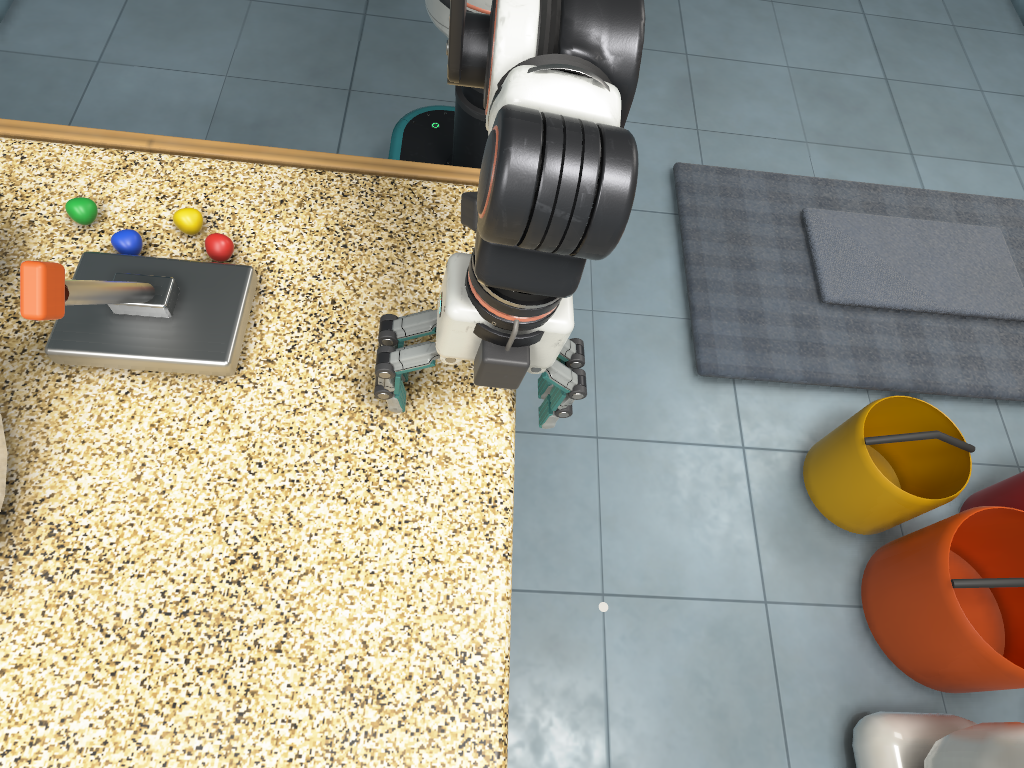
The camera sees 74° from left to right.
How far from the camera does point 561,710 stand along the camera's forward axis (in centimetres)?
128.8

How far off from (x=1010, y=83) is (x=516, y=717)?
265.8 cm

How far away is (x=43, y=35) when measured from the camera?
1938 mm

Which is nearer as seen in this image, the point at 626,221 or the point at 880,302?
the point at 626,221

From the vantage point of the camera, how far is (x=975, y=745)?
1.06m

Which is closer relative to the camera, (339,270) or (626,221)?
(626,221)

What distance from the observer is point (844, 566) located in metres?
1.49

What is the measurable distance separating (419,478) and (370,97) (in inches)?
68.64

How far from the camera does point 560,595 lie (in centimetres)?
138.7

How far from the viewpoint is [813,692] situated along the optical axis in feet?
4.45

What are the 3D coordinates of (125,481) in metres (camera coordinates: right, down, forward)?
(-0.286, 0.072, 0.502)

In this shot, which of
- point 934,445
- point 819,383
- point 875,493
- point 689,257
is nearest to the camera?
point 875,493

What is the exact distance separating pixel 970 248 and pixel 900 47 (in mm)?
958

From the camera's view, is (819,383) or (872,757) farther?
(819,383)

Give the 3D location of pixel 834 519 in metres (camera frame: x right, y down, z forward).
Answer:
(0.717, 0.301, 1.507)

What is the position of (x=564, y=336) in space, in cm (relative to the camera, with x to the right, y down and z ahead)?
(3.5, -3.1, 44.7)

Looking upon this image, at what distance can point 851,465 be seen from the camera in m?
1.39

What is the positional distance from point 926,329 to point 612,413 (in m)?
0.90

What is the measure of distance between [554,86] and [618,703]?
123.7 cm

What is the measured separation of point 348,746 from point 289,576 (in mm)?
120

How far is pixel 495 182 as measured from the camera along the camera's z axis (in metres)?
0.33

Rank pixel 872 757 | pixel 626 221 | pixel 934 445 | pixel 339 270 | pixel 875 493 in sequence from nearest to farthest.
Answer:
pixel 626 221, pixel 339 270, pixel 872 757, pixel 875 493, pixel 934 445

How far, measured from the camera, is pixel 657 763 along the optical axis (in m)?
1.27
